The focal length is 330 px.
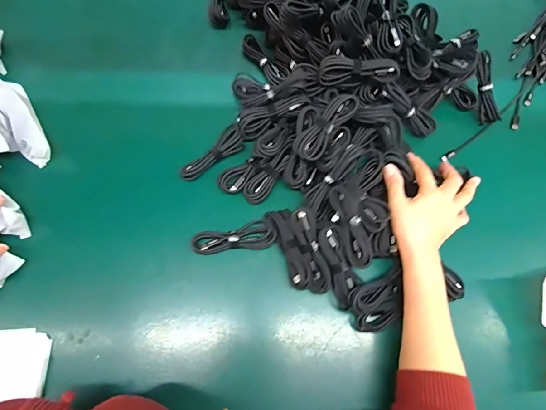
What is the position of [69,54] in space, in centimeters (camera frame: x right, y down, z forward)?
(-35.2, -26.0, 57.5)

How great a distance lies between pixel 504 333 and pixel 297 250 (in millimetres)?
322

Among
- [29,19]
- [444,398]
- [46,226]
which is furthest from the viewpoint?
[29,19]

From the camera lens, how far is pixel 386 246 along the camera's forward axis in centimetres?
44.2

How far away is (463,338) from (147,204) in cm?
52.0

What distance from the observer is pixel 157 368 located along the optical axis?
16.74 inches

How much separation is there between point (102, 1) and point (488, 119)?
2.313 ft

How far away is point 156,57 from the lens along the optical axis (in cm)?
57.1

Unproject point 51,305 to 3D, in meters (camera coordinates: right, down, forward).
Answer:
(-0.295, 0.134, 0.444)

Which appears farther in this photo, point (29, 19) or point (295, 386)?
point (29, 19)

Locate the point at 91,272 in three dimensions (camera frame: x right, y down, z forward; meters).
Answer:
(-0.255, 0.095, 0.468)

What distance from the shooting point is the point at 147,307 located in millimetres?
457

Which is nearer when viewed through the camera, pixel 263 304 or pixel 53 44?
pixel 263 304

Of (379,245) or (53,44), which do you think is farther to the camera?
(53,44)

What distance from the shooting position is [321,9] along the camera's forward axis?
512 millimetres

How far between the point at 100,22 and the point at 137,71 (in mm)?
132

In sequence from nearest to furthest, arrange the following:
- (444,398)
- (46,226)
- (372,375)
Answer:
(444,398)
(372,375)
(46,226)

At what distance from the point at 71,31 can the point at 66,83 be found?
0.110 m

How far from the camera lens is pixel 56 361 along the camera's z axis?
40.5cm

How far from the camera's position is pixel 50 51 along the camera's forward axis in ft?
1.888

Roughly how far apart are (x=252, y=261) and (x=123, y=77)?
0.381 meters

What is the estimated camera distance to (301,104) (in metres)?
0.492

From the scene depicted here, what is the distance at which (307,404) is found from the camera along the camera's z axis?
413mm
